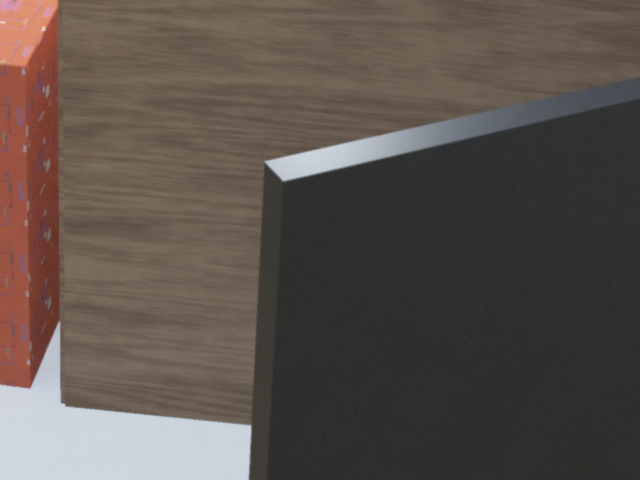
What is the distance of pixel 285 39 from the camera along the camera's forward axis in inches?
62.39

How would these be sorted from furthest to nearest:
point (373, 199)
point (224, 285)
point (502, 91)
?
point (224, 285)
point (502, 91)
point (373, 199)

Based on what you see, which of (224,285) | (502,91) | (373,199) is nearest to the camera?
(373,199)

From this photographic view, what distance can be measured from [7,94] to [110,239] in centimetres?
13.5

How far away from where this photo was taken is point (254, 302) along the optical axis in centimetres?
170.8

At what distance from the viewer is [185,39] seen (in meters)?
1.59

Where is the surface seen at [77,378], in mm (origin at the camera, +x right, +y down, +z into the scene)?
(-192, 109, 1763)

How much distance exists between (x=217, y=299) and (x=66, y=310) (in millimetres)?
120

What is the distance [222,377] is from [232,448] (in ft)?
0.18

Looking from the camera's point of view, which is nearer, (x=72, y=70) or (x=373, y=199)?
(x=373, y=199)

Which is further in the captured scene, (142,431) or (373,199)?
(142,431)

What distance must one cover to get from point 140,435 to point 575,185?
0.66 meters

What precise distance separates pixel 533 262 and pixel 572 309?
50 mm

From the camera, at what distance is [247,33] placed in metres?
1.58

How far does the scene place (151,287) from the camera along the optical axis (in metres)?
1.71

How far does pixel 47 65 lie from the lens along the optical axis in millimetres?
1710

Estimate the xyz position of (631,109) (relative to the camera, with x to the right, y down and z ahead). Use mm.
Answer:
(164, -69, 1173)

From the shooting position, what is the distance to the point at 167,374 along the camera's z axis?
5.750 ft

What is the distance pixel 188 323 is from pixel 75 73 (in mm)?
228

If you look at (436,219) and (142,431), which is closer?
(436,219)

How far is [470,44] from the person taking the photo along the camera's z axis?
1573mm

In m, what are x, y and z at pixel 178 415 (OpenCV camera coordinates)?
(-0.112, 0.140, 1.773)

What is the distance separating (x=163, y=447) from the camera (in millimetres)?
1742
